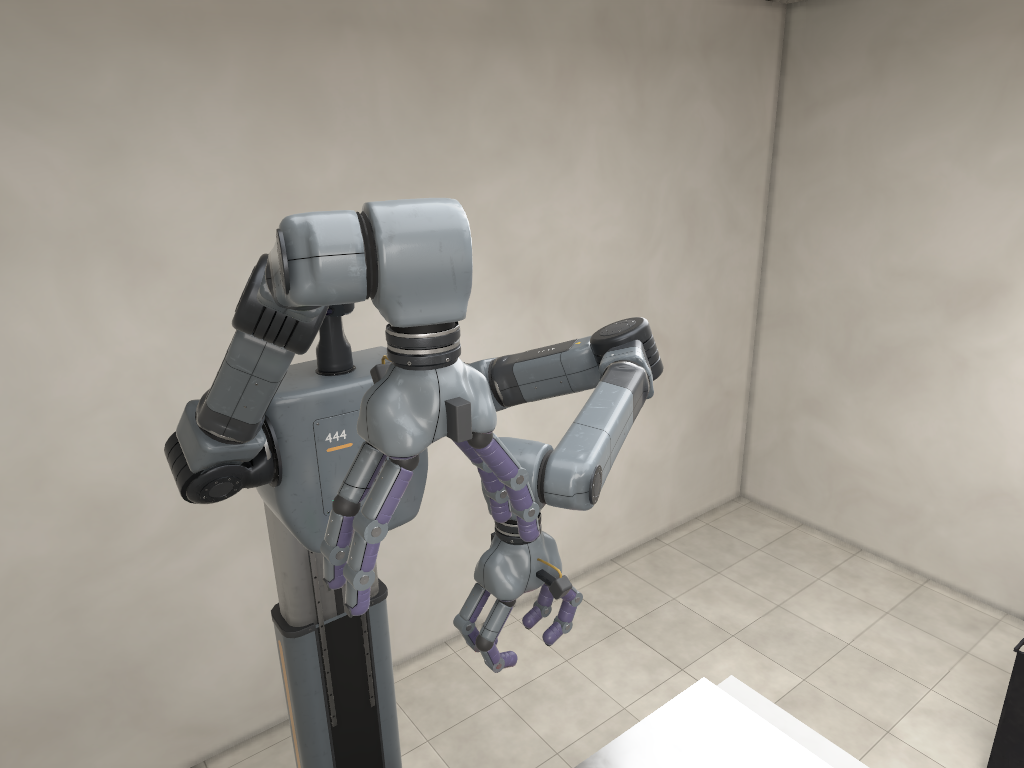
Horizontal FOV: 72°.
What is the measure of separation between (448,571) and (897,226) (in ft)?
7.89

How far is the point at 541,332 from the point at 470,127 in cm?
83.3

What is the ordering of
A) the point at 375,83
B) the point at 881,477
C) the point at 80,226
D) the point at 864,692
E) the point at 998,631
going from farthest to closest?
the point at 881,477 > the point at 998,631 > the point at 864,692 > the point at 375,83 > the point at 80,226

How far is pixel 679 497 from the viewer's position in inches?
146.09

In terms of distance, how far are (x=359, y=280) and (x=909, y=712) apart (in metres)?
2.84

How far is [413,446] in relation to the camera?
545 millimetres

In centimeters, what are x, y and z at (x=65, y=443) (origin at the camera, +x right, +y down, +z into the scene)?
(-120.1, 16.0, 190.7)

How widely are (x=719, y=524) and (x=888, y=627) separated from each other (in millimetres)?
972

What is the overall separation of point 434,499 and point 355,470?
7.138ft

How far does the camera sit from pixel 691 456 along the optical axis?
3.68m

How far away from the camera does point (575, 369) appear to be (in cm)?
122.9

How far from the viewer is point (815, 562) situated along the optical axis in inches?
134.99

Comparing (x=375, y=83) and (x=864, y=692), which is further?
(x=864, y=692)

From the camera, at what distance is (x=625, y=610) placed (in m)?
3.12

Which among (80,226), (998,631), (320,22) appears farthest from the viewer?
(998,631)

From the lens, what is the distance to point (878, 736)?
244.3cm

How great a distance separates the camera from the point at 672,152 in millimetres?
3029

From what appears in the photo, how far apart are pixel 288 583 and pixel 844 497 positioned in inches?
117.60

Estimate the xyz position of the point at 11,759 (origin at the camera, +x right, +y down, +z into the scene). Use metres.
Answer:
(-1.432, 1.074, 2.028)

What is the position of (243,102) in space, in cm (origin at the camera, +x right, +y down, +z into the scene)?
(-74.2, -77.8, 196.0)

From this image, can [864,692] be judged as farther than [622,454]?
No

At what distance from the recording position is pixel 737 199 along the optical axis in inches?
132.90

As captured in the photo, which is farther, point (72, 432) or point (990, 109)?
point (990, 109)
